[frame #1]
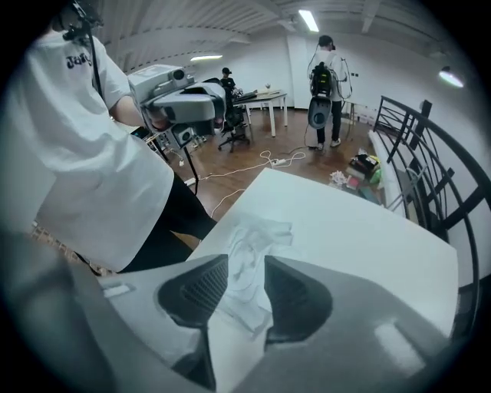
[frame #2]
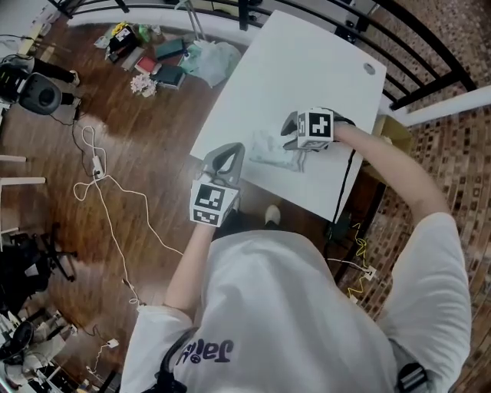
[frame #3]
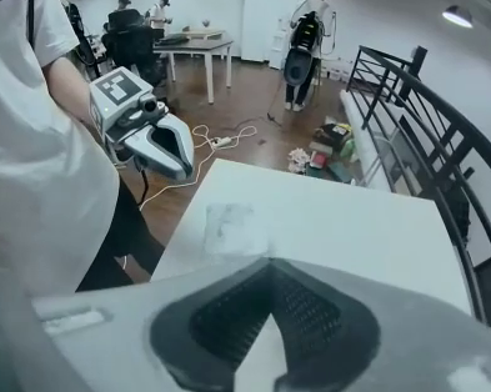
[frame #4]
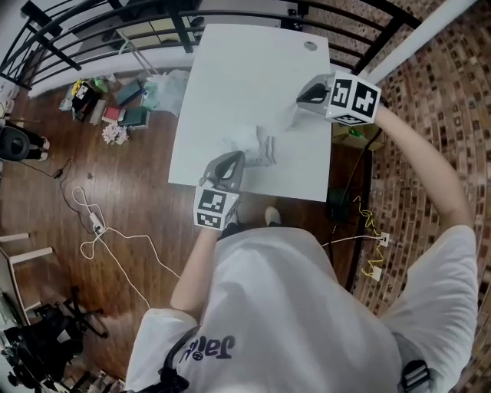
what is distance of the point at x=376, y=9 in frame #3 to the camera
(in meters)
about 2.10 metres
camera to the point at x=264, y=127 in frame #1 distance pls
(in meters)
about 2.77 metres
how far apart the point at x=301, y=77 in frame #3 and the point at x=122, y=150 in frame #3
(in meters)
about 2.27 metres
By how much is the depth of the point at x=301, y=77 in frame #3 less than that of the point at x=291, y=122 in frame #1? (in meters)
0.82 metres
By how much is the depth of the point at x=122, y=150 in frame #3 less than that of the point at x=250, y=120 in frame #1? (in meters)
3.16 metres
